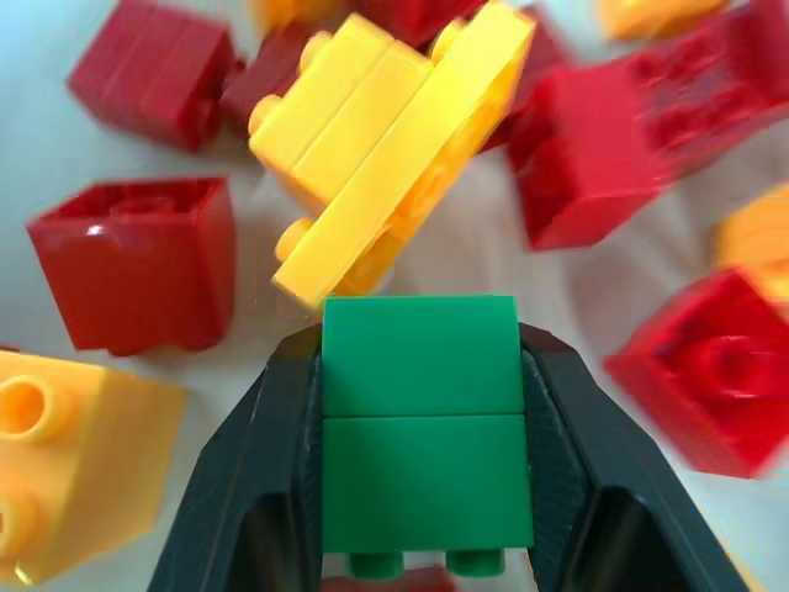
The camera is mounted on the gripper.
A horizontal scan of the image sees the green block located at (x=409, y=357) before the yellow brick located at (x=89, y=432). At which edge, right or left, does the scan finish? left
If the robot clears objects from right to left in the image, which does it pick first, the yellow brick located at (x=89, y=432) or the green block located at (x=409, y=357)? the green block
